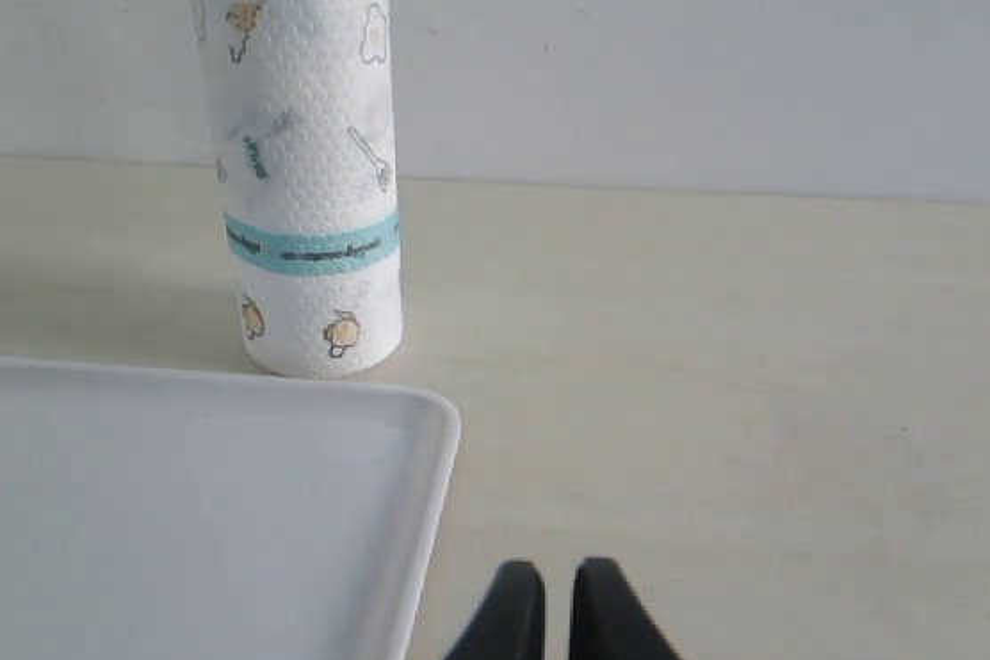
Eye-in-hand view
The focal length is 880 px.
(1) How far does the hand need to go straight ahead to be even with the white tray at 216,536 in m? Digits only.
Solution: 0.212
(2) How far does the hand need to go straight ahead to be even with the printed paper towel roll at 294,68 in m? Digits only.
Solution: 0.286
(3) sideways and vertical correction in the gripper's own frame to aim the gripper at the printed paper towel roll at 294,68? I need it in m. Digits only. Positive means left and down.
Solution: (0.108, -0.068)
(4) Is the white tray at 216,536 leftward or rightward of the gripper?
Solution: left
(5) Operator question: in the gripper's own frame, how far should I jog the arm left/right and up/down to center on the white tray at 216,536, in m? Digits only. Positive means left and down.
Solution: (0.138, 0.108)
